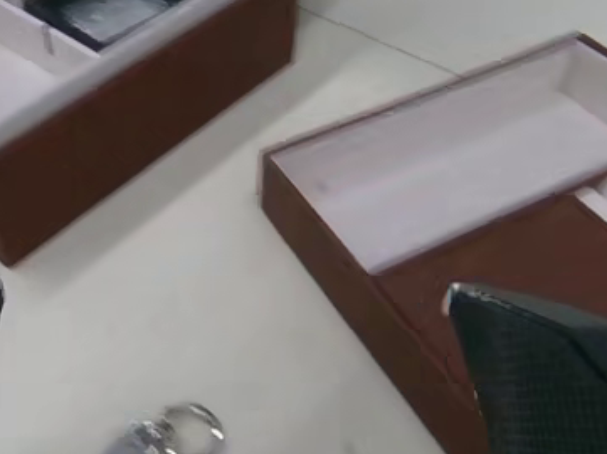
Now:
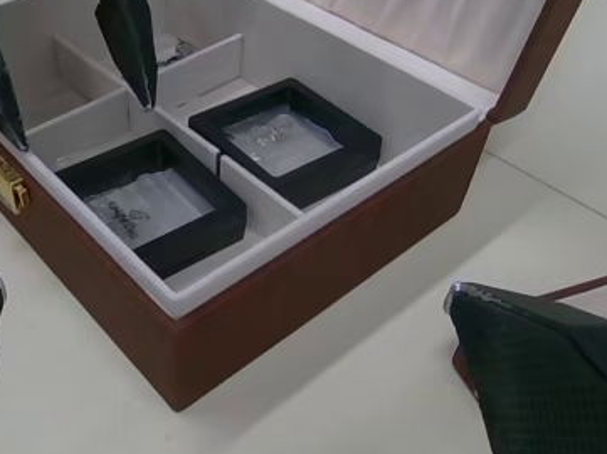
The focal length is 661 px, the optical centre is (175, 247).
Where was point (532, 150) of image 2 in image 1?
[372, 1]
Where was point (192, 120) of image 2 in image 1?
[26, 2]
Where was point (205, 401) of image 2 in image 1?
[37, 255]
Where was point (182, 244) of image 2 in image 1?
hidden
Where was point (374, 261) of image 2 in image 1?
[202, 112]
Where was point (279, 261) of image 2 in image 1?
[78, 102]
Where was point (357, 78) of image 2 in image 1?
out of view
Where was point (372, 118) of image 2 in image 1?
out of view
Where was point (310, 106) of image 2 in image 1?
out of view
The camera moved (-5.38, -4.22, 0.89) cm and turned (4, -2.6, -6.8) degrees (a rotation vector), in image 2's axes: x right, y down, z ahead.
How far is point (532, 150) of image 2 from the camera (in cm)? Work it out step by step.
Same point in image 1: (372, 1)
Lens distortion: small
Without the rotation = (372, 1) rotated by (-4, 2.6, 6.8) degrees = (425, 75)
Parallax in x = 425 - 532 = -107 px
Pixels from centre = 425 - 175 = 250 px
Depth = (focal length · move right - pixels from centre · move ahead) / parallax = (661 · (-5.38) - 250 · 0.89) / (-107) = (-3556.18 - 222.5) / (-107) = -3778.68 / (-107) = 35.3 cm
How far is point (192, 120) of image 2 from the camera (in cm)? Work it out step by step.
Same point in image 1: (26, 2)
Lens distortion: small
Without the rotation = (26, 2) rotated by (-4, 2.6, 6.8) degrees = (87, 41)
Parallax in x = 87 - 192 = -105 px
Pixels from centre = 87 - 175 = -88 px
Depth = (focal length · move right - pixels from centre · move ahead) / parallax = (661 · (-5.38) - (-88) · 0.89) / (-105) = (-3556.18 - (-78.32)) / (-105) = -3477.86 / (-105) = 33.1 cm
